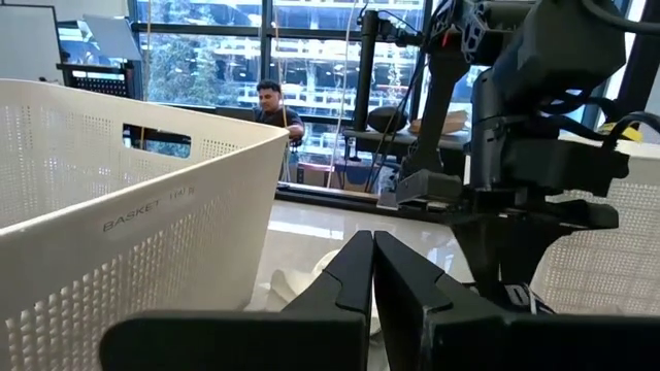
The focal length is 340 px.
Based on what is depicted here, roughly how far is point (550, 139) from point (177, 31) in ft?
12.371

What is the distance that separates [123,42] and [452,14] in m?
3.561

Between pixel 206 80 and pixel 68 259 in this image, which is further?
pixel 206 80

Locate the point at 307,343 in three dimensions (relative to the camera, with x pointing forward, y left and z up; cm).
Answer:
(3.4, 0.3, -1.6)

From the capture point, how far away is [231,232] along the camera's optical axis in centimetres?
23.9

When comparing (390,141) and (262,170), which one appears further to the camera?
(390,141)

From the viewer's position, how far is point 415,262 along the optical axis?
7.9 centimetres

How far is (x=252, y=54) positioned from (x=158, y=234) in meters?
3.432

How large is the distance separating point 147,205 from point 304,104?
3279 millimetres

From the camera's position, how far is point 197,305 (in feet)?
0.718

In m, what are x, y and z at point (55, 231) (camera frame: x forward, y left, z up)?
(0.092, 0.078, -0.012)

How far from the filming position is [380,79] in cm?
322.8

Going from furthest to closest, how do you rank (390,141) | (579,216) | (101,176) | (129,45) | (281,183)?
(129,45) → (390,141) → (281,183) → (101,176) → (579,216)

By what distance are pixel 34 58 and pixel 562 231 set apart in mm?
4277

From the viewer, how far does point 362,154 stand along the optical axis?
1239 mm

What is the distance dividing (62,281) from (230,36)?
3573 millimetres

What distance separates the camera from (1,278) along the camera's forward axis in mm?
82

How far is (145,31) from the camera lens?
129.01 inches

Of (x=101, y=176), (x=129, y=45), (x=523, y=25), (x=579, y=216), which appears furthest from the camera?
(x=129, y=45)

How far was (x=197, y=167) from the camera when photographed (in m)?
0.160

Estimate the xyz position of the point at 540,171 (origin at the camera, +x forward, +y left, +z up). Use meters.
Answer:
(0.217, -0.136, 0.012)

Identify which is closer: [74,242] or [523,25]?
[74,242]

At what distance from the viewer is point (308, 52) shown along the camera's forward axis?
315.6cm
